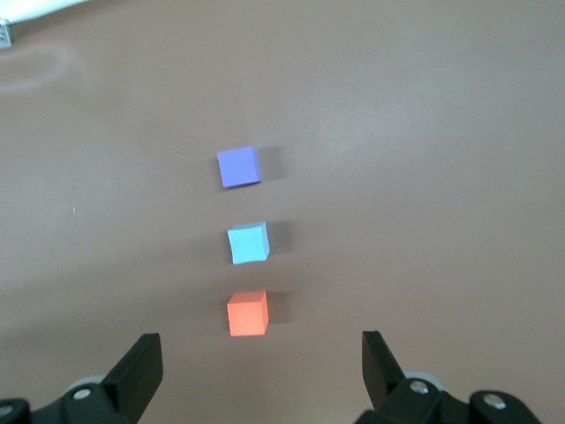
the orange block seen at (248, 314) breadth: 69mm
the orange block seen at (248, 314) z-depth: 601mm
the blue block seen at (248, 238) depth value: 586mm
